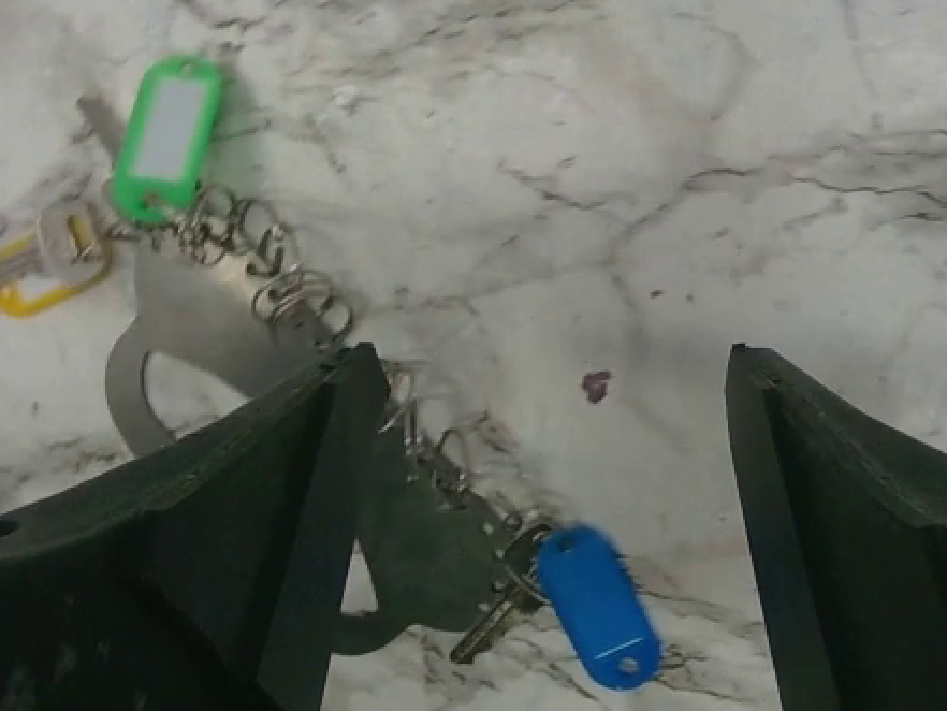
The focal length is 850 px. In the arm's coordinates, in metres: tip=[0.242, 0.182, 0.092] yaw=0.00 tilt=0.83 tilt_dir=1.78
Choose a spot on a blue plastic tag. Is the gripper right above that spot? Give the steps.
Blue plastic tag: at (580, 572)
Where the gripper would land: (625, 315)
Offset right in the image ≈ -0.013 m
Offset up in the image ≈ -0.071 m
Image right, in the arm's axes = (cos(yaw), sin(yaw)) = (cos(0.00), sin(0.00)) = (1.000, 0.000)
Image up, in the arm's axes = (-sin(yaw), cos(yaw)) = (0.000, 1.000)
Move = offset right * image right + offset up * image up = -0.013 * (1.000, 0.000) + (-0.071) * (0.000, 1.000) = (-0.013, -0.071) m
Target = tip + move = (0.242, 0.182) + (-0.013, -0.071) = (0.229, 0.111) m
Distance to move = sqrt((-0.013)^2 + (-0.071)^2) = 0.072 m
Lined up (within 0.02 m)? 0.072 >= 0.02, so no
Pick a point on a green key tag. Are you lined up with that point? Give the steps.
Green key tag: at (159, 160)
Where the gripper would land: (625, 315)
Offset right in the image ≈ -0.121 m
Offset up in the image ≈ 0.044 m
Image right, in the arm's axes = (cos(yaw), sin(yaw)) = (cos(0.00), sin(0.00)) = (1.000, 0.000)
Image up, in the arm's axes = (-sin(yaw), cos(yaw)) = (0.000, 1.000)
Move = offset right * image right + offset up * image up = -0.121 * (1.000, 0.000) + 0.044 * (0.000, 1.000) = (-0.121, 0.044) m
Target = tip + move = (0.242, 0.182) + (-0.121, 0.044) = (0.121, 0.226) m
Distance to move = sqrt((-0.121)^2 + 0.044^2) = 0.129 m
Lined up (within 0.02 m)? 0.129 >= 0.02, so no
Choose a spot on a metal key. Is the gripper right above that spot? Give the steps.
Metal key: at (518, 600)
Where the gripper would land: (625, 315)
Offset right in the image ≈ -0.032 m
Offset up in the image ≈ -0.082 m
Image right, in the arm's axes = (cos(yaw), sin(yaw)) = (cos(0.00), sin(0.00)) = (1.000, 0.000)
Image up, in the arm's axes = (-sin(yaw), cos(yaw)) = (0.000, 1.000)
Move = offset right * image right + offset up * image up = -0.032 * (1.000, 0.000) + (-0.082) * (0.000, 1.000) = (-0.032, -0.082) m
Target = tip + move = (0.242, 0.182) + (-0.032, -0.082) = (0.210, 0.100) m
Distance to move = sqrt((-0.032)^2 + (-0.082)^2) = 0.088 m
Lined up (within 0.02 m)? 0.088 >= 0.02, so no
